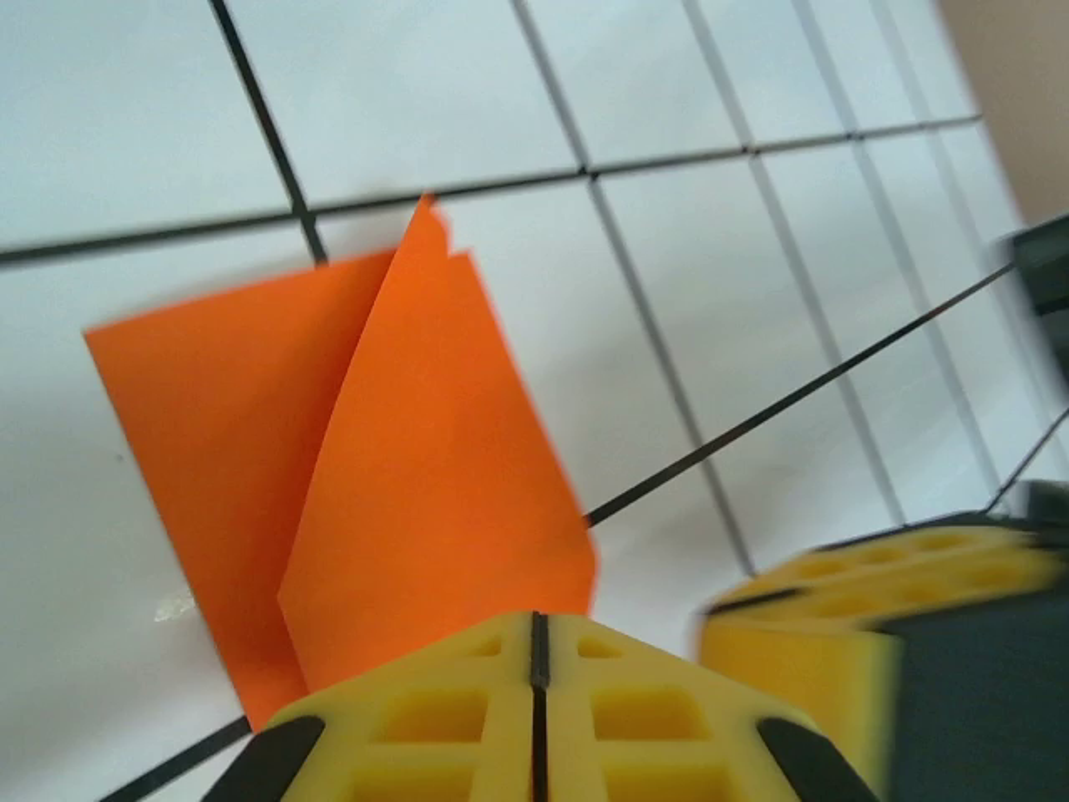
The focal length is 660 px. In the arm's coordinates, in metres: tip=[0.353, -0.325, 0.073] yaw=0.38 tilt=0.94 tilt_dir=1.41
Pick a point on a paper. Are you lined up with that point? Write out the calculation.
Paper: at (418, 487)
Going straight down, the gripper lands at: (368, 632)
Error right in the picture ≈ 0.010 m
Error up in the picture ≈ 0.033 m
Picture right, in the arm's axes = (cos(yaw), sin(yaw)) = (cos(0.38), sin(0.38)) = (0.929, 0.371)
Picture up, in the arm's axes = (-sin(yaw), cos(yaw)) = (-0.371, 0.929)
Move = error right × picture right + error up × picture up = 0.010 × (0.929, 0.371) + 0.033 × (-0.371, 0.929) = (-0.003, 0.034) m
Target = tip + move = (0.353, -0.325) + (-0.003, 0.034) = (0.350, -0.291) m
Length of the move = √((-0.003)² + 0.034²) = 0.034 m
Lined up (within 0.02 m)? 0.034 ≥ 0.02, so no
